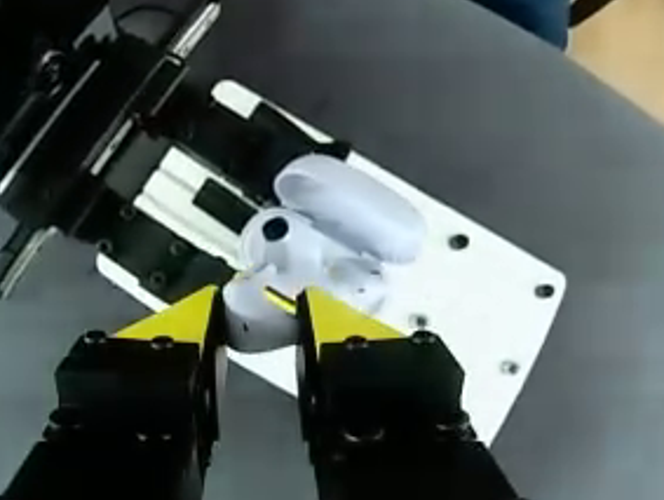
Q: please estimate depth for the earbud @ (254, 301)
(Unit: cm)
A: 10.9 cm
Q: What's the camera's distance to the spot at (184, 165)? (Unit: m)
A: 0.316 m
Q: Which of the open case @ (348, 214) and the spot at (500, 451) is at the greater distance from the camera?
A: the spot at (500, 451)
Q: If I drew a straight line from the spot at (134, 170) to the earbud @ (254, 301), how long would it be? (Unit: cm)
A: 24.5 cm
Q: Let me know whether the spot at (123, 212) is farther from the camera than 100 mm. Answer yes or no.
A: yes
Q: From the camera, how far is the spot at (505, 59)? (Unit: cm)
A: 37.5 cm
